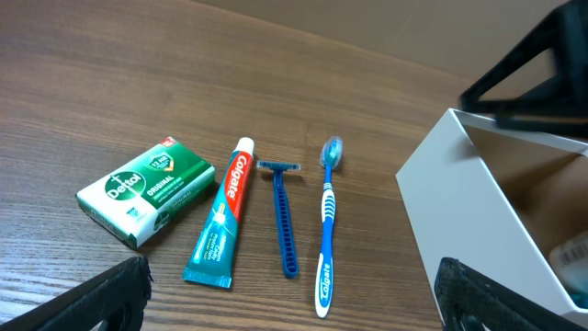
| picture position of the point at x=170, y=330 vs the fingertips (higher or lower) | Lower |
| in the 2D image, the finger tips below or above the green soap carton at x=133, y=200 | Below |
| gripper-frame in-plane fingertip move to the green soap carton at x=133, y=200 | Left 12 centimetres / down 4 centimetres |
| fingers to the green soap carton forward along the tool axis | 11 centimetres |
